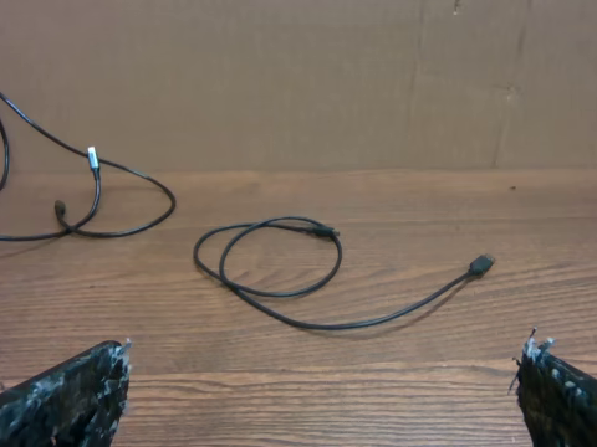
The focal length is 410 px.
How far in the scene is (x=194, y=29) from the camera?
533mm

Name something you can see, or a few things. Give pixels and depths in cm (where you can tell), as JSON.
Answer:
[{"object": "cardboard wall", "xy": [429, 75], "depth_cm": 55.5}, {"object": "looped cable", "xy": [481, 263]}]

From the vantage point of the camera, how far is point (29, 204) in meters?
0.543

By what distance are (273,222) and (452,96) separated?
1.057ft

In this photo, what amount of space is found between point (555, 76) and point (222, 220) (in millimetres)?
508

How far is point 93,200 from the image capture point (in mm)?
550

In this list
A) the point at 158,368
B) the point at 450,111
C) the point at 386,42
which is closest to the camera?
the point at 158,368

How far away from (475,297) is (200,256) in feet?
0.903

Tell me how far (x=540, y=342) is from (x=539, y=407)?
0.273 metres

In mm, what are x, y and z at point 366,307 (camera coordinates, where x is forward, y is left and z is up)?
(354, -60, -74)

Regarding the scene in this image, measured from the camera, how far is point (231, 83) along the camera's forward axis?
1.856 ft

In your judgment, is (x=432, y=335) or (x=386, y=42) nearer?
(x=432, y=335)

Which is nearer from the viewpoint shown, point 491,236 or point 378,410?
point 378,410

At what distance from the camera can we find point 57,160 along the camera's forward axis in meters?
0.623

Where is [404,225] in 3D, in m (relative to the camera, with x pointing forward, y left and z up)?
(0.473, -0.127, -0.002)

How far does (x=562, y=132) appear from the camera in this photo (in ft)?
1.931

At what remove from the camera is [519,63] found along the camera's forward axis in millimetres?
544

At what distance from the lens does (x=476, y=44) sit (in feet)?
1.752
